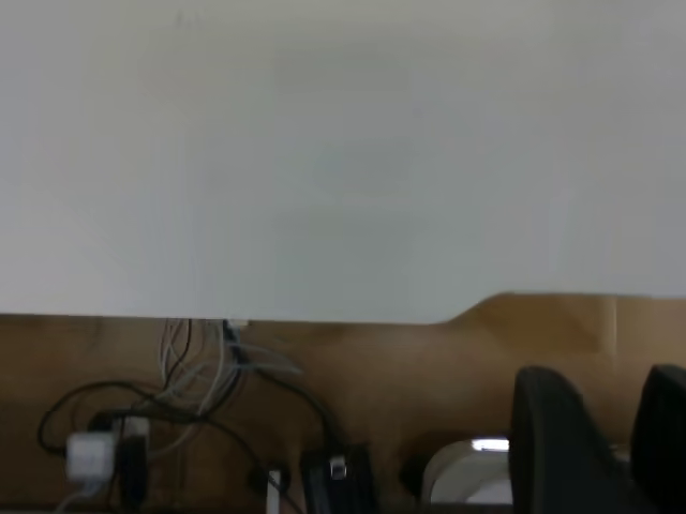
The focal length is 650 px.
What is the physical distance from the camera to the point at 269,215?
467 millimetres

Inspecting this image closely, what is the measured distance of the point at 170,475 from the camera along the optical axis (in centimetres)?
99.2

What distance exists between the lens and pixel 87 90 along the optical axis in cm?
47.6

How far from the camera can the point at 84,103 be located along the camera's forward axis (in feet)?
1.560

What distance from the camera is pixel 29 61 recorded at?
18.83 inches

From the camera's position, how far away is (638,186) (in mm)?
467

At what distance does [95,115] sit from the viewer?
475mm

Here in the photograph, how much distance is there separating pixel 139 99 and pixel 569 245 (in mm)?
323

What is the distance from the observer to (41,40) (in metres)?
0.480

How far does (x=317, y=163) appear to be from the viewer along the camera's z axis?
470 millimetres

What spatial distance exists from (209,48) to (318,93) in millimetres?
86

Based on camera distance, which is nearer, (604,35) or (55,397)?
(604,35)

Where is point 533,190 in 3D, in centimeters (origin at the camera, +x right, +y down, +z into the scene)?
(13.0, -5.3, 46.7)

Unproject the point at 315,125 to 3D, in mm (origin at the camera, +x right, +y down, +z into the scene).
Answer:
(-24, -100, 473)

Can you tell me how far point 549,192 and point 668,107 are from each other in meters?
0.104

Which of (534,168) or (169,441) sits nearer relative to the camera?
(534,168)

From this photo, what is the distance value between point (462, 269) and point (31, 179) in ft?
1.024

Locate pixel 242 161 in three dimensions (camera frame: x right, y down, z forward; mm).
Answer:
(-77, -74, 471)

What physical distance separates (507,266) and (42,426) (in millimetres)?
835

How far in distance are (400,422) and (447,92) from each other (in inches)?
24.75

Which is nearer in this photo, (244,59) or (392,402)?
(244,59)
